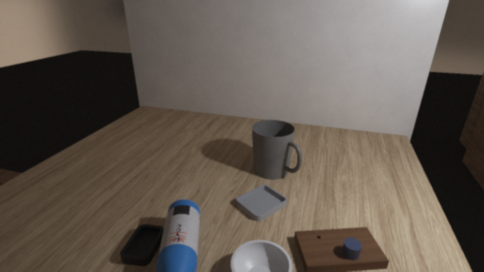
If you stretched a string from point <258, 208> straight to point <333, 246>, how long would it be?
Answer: 15.4 cm
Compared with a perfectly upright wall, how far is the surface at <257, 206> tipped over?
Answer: 90°
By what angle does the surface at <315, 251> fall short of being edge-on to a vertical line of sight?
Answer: 90°
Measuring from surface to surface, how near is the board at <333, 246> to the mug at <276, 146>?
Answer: 15.3 cm
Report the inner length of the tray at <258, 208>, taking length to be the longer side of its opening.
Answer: 7.5 cm
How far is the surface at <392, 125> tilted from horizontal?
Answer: 90°
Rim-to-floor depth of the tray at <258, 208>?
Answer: 1.0 cm
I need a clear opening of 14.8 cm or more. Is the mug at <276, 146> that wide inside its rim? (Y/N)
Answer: N
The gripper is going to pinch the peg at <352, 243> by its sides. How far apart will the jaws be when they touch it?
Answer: 2.5 cm
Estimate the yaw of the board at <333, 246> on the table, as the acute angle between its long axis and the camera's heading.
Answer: 85°
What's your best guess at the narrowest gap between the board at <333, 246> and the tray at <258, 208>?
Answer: 6.7 cm
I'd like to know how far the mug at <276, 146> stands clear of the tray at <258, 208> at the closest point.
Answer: 3.8 cm
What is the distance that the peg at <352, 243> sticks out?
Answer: 2.0 cm
